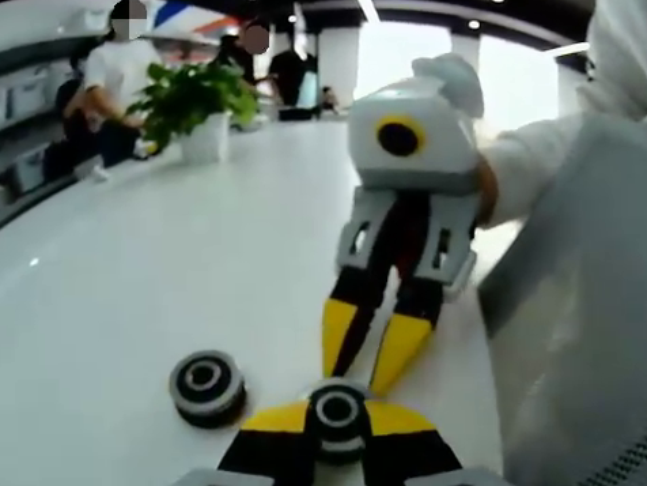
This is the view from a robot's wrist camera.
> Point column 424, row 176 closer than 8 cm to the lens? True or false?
false
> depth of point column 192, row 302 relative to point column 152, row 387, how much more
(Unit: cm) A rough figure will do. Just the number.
7
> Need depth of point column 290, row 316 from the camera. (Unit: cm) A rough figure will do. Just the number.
20
